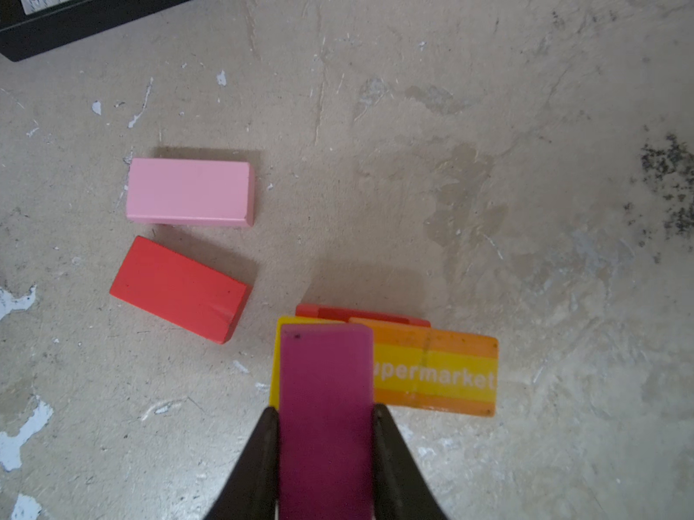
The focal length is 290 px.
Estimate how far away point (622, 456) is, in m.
0.154
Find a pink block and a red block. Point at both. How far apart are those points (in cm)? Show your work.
Pink block: at (180, 192), depth ≈ 14.7 cm
Red block: at (160, 282), depth ≈ 14.2 cm
Difference in the image plane ≈ 4.3 cm
Depth difference = 14.7 - 14.2 = 0.5 cm
Straight-line distance = √(difference in the image plane² + depth difference²) = √(4.3² + 0.5²) = 4.3 cm
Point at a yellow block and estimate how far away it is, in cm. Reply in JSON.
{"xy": [435, 369], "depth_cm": 11.2}
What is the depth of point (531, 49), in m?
0.177
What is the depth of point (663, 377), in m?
0.159
